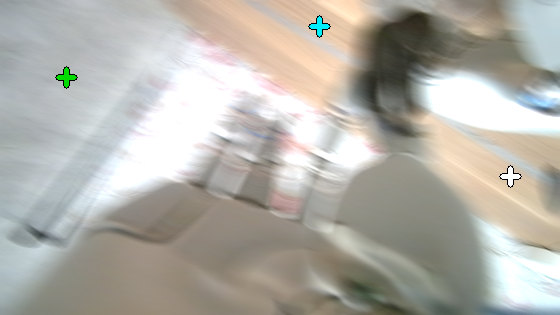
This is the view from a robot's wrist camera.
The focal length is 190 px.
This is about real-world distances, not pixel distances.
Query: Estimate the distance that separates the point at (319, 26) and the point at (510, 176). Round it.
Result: 47 cm
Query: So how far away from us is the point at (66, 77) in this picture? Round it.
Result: 52 cm
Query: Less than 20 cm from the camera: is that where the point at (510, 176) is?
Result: no
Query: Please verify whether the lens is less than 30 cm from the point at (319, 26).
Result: no
